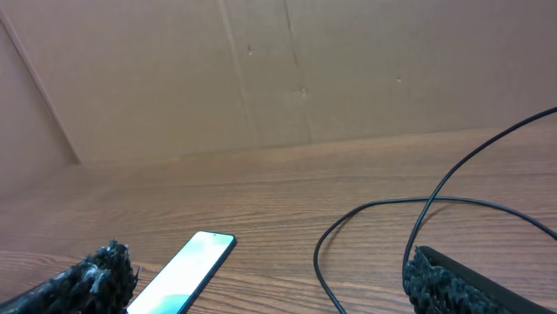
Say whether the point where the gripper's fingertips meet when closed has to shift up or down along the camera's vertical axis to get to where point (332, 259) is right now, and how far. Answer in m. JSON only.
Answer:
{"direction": "down", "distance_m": 0.089}

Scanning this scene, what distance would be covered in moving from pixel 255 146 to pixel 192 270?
392 mm

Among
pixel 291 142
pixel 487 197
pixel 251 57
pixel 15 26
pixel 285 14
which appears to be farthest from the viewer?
pixel 15 26

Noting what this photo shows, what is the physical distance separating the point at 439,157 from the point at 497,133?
0.129 meters

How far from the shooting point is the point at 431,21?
48.4 centimetres

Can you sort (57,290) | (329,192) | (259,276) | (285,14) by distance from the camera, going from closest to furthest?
(57,290)
(259,276)
(329,192)
(285,14)

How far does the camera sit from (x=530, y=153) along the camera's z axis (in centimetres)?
43.0

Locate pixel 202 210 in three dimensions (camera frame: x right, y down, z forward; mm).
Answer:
(-132, 98, 507)

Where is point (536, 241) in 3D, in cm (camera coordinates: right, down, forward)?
(27.4, 9.0, 29.4)

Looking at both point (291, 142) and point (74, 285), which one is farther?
point (291, 142)

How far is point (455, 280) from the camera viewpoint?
2.87 inches

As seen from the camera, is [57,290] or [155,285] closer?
[57,290]

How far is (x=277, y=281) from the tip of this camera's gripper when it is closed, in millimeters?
258

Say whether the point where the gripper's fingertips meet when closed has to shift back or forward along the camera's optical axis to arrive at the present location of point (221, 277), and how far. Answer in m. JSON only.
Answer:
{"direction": "forward", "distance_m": 0.259}

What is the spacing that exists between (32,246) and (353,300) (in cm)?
60.1

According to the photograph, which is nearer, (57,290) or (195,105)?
(57,290)

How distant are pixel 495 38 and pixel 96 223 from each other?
0.801 metres

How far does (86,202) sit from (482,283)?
2.569ft

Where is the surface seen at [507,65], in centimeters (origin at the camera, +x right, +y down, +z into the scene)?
(39.4, -15.3, 47.5)

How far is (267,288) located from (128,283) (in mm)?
261

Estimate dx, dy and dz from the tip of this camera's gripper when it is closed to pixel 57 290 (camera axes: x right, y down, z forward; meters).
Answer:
(-0.048, -0.005, -0.034)

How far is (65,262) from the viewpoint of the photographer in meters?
0.459

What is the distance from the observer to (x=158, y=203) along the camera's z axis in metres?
0.572

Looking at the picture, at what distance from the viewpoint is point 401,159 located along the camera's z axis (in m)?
0.506

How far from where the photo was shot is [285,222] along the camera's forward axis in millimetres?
422

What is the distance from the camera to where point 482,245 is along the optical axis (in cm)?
30.5

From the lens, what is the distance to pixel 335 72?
1.881 ft
